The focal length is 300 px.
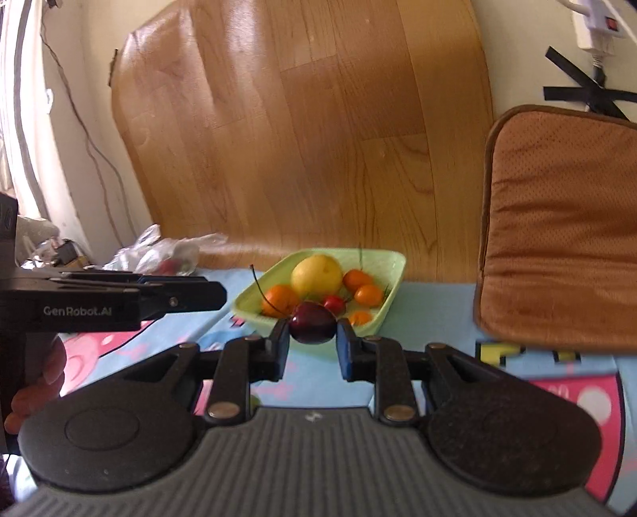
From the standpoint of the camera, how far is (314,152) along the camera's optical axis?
1.333 ft

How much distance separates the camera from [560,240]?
288 mm

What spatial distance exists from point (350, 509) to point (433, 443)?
0.021 meters

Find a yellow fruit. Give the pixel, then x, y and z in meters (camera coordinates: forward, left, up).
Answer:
[316,274], at (0.360, -0.006, -0.022)

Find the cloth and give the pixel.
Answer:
(438, 301)

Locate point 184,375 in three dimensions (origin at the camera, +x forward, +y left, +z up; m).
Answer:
(0.070, 0.034, -0.032)

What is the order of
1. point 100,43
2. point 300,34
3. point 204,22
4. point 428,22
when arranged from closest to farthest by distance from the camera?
point 428,22, point 300,34, point 204,22, point 100,43

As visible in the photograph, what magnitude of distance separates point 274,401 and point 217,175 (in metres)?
0.422

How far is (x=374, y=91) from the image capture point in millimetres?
319

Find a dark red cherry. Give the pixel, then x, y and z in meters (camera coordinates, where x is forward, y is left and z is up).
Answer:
[312,326], at (0.138, 0.000, -0.033)

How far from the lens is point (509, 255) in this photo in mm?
337

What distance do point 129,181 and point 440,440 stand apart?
859mm

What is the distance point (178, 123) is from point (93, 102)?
41.5 cm

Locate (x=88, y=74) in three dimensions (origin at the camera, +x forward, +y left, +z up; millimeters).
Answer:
(553, 650, 529)

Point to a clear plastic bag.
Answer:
(159, 251)

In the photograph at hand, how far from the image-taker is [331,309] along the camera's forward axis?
349 millimetres

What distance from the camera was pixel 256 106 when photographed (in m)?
0.409

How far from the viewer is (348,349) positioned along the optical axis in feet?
0.331

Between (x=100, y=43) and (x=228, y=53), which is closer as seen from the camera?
(x=228, y=53)

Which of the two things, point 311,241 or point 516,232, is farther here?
point 311,241

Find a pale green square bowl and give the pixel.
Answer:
(391,266)

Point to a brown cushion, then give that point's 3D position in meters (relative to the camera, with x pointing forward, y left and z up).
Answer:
(556, 222), at (0.284, -0.314, 0.043)

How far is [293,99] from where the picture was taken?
14.68 inches
